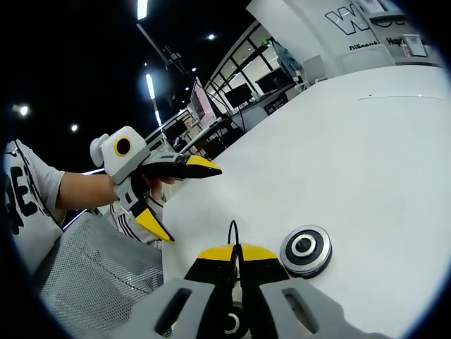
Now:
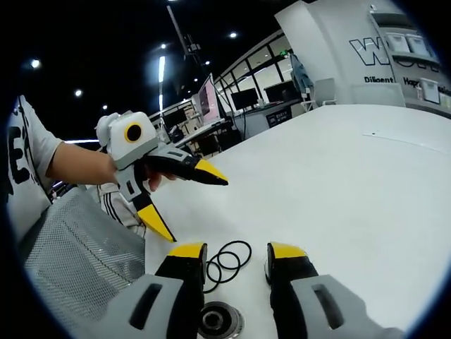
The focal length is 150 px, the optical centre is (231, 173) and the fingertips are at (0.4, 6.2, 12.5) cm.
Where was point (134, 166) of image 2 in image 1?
[131, 178]
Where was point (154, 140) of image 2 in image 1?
[145, 149]
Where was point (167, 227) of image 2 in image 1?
[163, 227]
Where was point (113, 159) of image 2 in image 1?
[110, 176]
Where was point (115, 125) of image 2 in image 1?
[104, 144]
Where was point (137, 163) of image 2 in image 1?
[133, 175]
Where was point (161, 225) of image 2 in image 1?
[157, 226]
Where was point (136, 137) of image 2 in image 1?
[126, 150]
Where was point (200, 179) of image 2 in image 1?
[195, 175]
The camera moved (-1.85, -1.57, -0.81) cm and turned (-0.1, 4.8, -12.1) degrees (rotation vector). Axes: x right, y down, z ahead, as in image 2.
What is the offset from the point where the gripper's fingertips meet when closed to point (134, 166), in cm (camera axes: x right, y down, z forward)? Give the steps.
Match in image 1: (131, 178)
Lens distortion: too large to triangulate
Depth by eye ~ 18.4 cm
Right of the camera ~ -14.0 cm
Down from the camera ~ -1.1 cm
From the fingertips = (right, down, depth) - fingertips = (-14.0, -1.1, 18.4) - (0.4, 6.2, 12.5) = (-14.4, -7.3, 5.9) cm
Between the fingers? no
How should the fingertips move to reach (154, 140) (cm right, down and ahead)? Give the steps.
Match in image 1: (145, 149)
Lens distortion: too large to triangulate
Depth by eye ~ 20.2 cm
Right of the camera ~ -11.7 cm
Down from the camera ~ -5.1 cm
From the fingertips = (right, down, depth) - fingertips = (-11.7, -5.1, 20.2) - (0.4, 6.2, 12.5) = (-12.1, -11.3, 7.7) cm
Between the fingers? no
